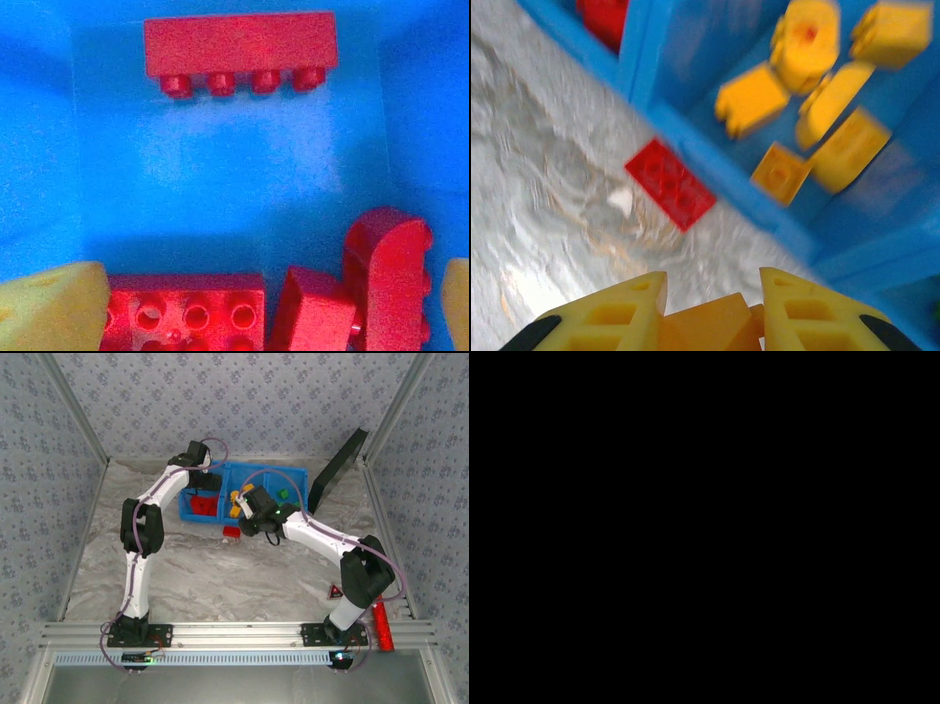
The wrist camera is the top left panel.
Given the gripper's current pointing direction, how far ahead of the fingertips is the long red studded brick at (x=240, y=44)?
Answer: About 6.8 cm.
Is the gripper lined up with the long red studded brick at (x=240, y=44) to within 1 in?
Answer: No
